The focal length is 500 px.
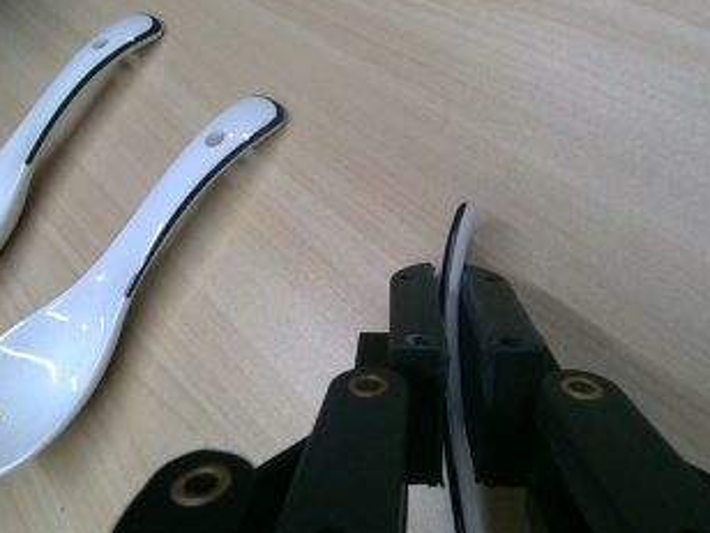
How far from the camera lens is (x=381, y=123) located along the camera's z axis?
0.446 ft

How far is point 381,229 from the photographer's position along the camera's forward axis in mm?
127

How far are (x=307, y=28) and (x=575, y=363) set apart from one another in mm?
126

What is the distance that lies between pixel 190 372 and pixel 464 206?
0.086 meters

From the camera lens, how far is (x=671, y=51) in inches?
4.22

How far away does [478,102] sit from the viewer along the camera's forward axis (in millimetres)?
125

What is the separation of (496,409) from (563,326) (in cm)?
3.9

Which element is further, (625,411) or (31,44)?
(31,44)

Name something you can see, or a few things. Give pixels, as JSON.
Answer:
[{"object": "white spoon", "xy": [457, 338]}]

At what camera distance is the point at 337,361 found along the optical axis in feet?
0.401

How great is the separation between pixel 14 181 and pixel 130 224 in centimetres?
6.7

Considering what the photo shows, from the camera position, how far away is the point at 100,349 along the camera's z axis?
0.144m

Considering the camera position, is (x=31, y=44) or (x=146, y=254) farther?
(x=31, y=44)

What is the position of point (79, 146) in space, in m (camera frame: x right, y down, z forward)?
(-0.101, -0.044, 0.191)

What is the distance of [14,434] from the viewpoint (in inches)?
5.62

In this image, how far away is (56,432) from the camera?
13.9 centimetres

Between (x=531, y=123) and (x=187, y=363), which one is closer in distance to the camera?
(x=531, y=123)

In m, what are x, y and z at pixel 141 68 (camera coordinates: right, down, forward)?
(-0.077, -0.072, 0.189)
